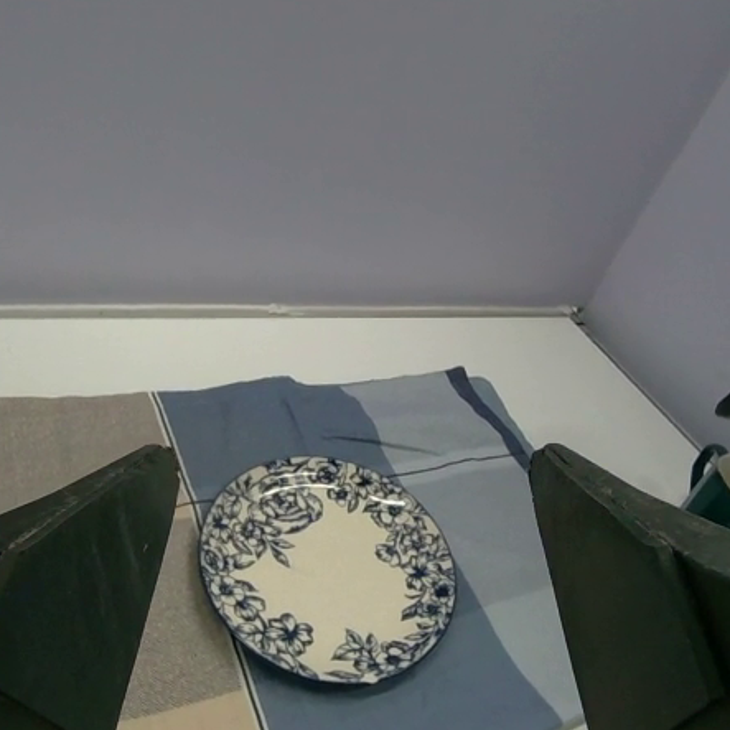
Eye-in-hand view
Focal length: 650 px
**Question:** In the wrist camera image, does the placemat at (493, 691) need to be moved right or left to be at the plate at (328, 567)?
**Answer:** Left

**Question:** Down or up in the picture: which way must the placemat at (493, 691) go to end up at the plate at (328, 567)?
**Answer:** Up

